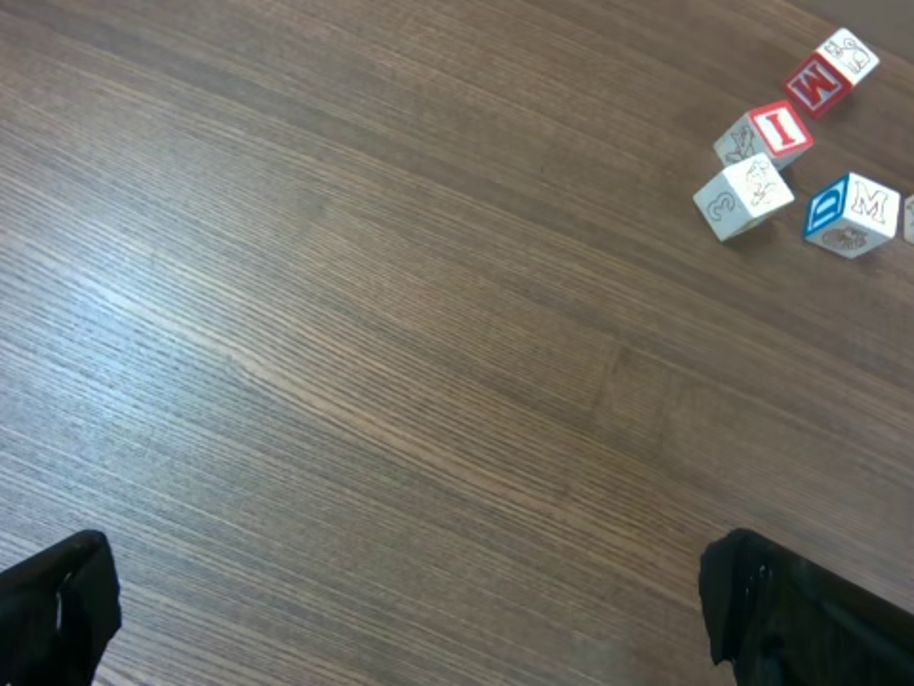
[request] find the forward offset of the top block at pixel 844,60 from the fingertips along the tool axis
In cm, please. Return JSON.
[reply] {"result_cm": 32.1}
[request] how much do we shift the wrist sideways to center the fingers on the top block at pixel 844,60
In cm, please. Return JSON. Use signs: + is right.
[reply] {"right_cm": 24.7}
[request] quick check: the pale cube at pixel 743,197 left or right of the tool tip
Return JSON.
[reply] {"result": "right"}
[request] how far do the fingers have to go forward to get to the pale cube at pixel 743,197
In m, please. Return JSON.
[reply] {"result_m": 0.246}
